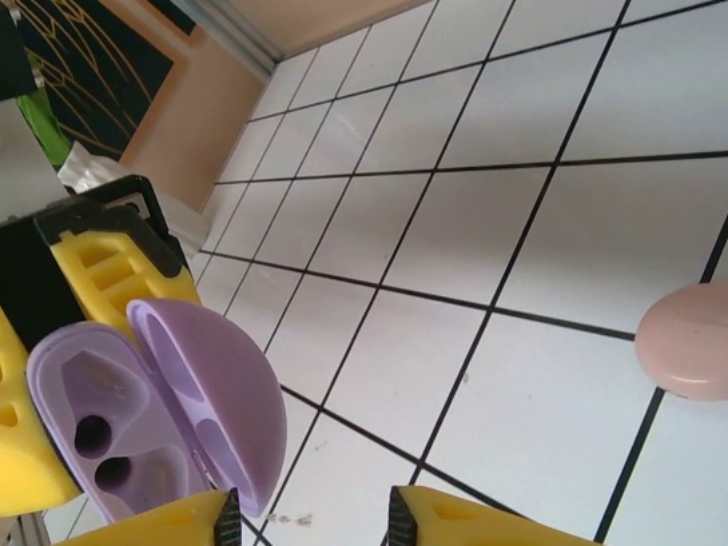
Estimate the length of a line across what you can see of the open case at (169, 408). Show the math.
Physical size ≈ 4.5 cm
Endpoints: (41, 414), (282, 403)
Size in the image = sqrt((282 - 41)^2 + (414 - 403)^2) = 241 px
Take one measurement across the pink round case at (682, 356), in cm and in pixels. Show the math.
Physical size ≈ 4.7 cm
Endpoints: (682, 287), (682, 397)
Size in the image = 397 - 287 = 110 px
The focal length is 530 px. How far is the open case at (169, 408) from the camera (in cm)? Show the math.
Depth = focal length * physical size / size in the image = 530 * 4.5 / 241 = 9.9 cm
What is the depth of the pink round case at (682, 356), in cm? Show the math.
Depth = focal length * physical size / size in the image = 530 * 4.7 / 110 = 22.6 cm
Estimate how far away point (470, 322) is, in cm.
32.0
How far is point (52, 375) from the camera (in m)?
0.10
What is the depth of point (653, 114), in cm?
28.8
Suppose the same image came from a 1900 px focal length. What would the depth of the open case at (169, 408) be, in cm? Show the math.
Depth = focal length * physical size / size in the image = 1900 * 4.5 / 241 = 35.5 cm
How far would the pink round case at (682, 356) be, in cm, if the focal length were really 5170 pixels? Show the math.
Depth = focal length * physical size / size in the image = 5170 * 4.7 / 110 = 220.9 cm
